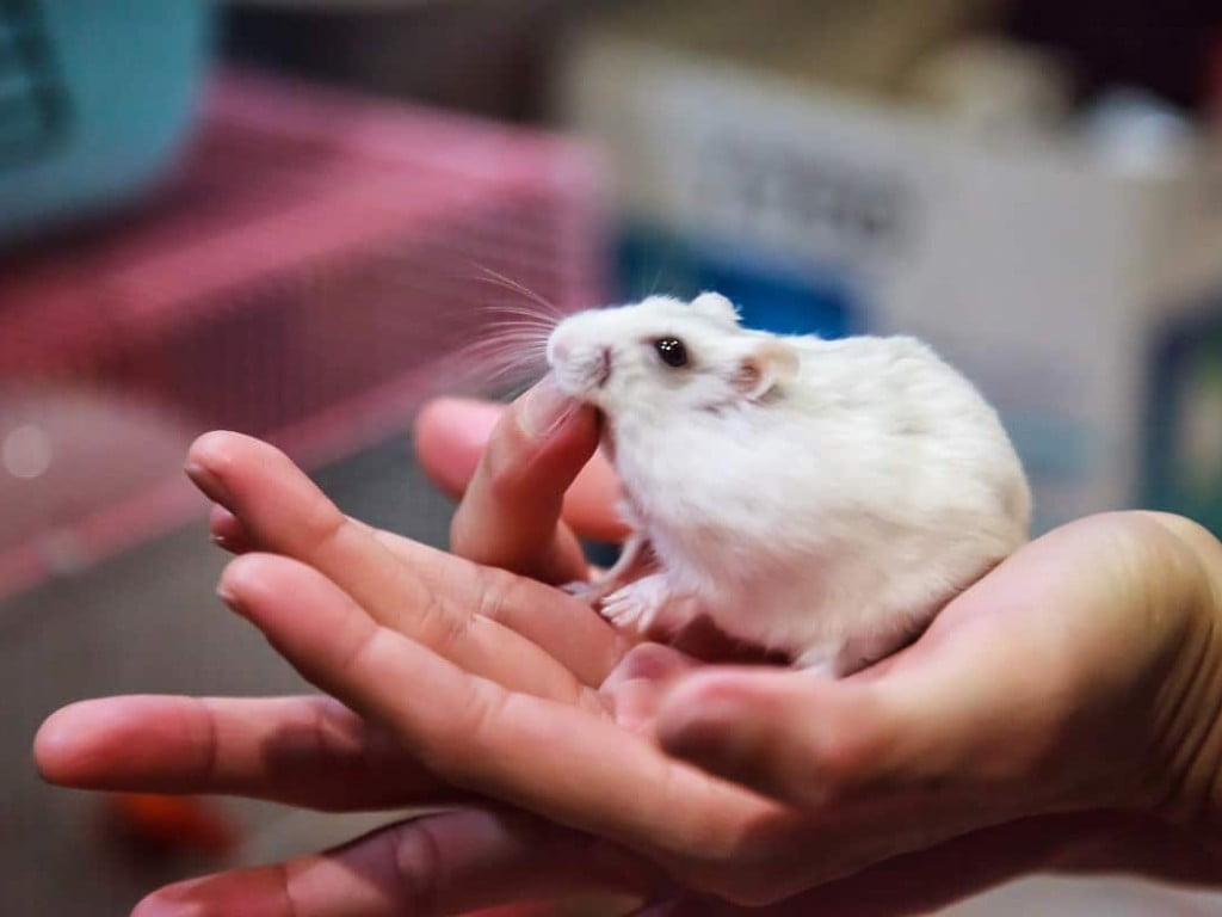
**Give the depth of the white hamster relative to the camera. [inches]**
13.5 inches.

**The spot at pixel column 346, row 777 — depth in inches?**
13.7 inches.

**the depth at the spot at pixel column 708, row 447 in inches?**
13.8 inches.

